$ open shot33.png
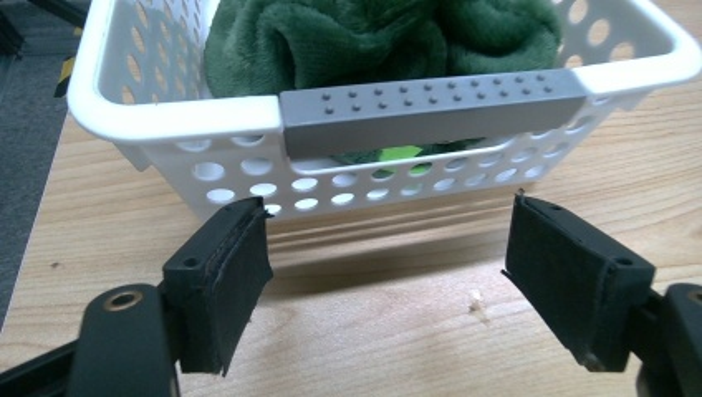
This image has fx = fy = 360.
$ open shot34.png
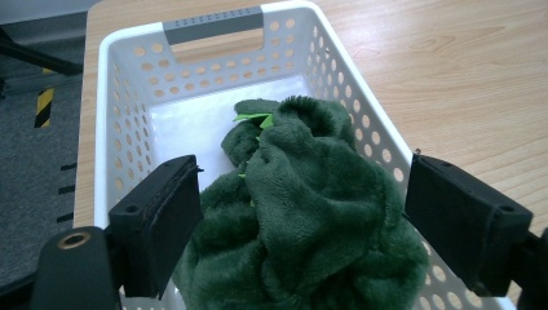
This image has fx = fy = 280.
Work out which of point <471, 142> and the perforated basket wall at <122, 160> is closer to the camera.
The perforated basket wall at <122, 160>
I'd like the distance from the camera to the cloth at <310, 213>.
13.2cm
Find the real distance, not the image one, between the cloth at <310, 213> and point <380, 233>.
4.5cm
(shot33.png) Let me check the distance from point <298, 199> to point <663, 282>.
15.3cm
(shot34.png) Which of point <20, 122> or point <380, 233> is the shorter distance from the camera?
Point <380, 233>
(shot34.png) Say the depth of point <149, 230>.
6.5cm
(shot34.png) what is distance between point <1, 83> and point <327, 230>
143.9cm
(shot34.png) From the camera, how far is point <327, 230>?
13.1cm
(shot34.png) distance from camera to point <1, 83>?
105.8cm
